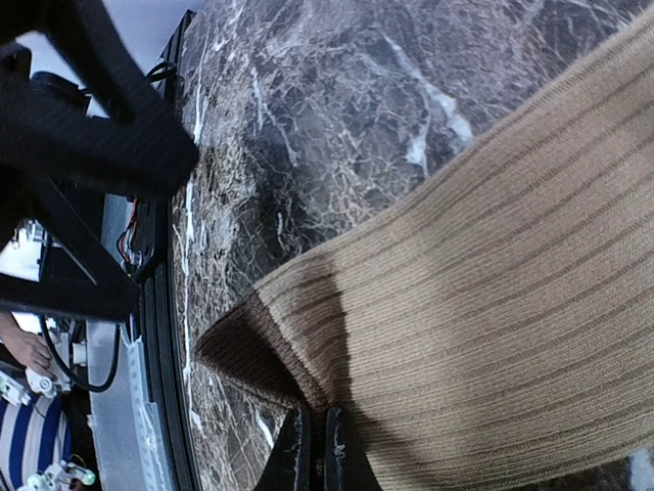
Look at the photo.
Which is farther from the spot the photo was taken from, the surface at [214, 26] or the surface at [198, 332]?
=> the surface at [214, 26]
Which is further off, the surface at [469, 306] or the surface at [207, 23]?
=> the surface at [207, 23]
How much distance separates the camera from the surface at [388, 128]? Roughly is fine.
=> 99 millimeters
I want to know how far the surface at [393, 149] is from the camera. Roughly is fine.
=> 97 millimeters
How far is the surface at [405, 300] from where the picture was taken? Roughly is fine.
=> 83 millimeters
